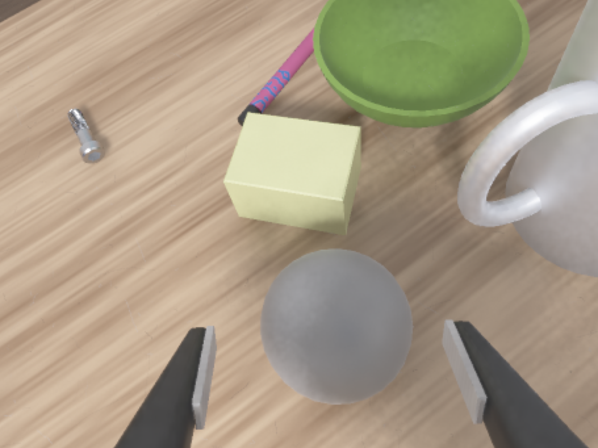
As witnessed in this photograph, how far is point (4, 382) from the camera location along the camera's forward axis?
238 millimetres

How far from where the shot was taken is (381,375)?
0.604 feet

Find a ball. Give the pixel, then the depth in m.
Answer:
(335, 326), 0.177 m

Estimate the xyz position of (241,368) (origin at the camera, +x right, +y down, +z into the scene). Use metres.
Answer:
(-0.025, 0.061, 0.230)

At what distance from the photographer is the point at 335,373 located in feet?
0.587

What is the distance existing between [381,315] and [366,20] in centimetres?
17.7

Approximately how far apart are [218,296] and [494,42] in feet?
0.605

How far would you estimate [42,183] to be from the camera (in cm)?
28.4

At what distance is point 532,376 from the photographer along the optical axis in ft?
0.711

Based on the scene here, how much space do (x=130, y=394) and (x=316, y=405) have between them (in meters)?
0.079

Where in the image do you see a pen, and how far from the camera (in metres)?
(280, 78), 0.287 metres

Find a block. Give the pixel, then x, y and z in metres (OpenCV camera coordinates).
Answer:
(296, 172), at (-0.001, -0.022, 0.228)

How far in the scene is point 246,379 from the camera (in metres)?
0.228

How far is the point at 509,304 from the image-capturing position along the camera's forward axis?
0.230 m

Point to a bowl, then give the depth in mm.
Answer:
(421, 42), 293 mm

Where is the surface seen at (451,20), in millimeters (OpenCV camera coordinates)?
(81, -108, 285)

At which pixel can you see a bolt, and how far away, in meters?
[86,138], 0.281 meters

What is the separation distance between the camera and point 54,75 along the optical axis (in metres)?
0.319
